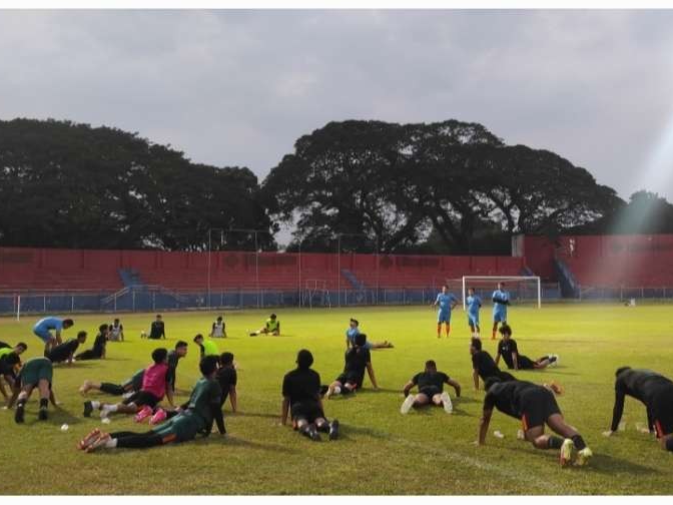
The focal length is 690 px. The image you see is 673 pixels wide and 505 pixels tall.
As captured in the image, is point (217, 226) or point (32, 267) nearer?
point (32, 267)

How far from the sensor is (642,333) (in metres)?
25.5

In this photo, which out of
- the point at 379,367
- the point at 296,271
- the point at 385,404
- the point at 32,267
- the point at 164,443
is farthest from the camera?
the point at 296,271

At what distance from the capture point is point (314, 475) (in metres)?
7.41

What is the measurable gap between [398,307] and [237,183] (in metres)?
29.4

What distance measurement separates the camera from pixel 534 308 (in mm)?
53266

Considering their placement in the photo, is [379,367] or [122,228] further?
[122,228]

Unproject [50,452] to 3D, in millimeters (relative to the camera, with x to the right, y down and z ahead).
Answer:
(-3515, 2462, 8635)

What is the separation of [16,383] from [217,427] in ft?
14.3

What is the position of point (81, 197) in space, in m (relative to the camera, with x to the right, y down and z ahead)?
(-23.91, -5.13, 65.76)

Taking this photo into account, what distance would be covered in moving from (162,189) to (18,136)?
13.9 metres

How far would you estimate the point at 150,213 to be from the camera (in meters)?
70.7

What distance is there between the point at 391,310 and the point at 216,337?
27162 mm

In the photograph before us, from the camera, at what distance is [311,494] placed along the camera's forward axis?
6.81 metres

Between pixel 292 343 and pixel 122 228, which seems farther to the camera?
pixel 122 228

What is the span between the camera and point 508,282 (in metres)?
71.4

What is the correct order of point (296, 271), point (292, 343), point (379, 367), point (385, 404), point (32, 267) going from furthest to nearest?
point (296, 271)
point (32, 267)
point (292, 343)
point (379, 367)
point (385, 404)

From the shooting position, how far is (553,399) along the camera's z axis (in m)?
8.27

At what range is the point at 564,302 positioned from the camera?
65.9 meters

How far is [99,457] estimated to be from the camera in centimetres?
830

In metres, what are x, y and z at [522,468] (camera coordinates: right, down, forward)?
(2.05, 2.39, 7.50)

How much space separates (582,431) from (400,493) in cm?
367

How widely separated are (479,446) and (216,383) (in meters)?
3.62
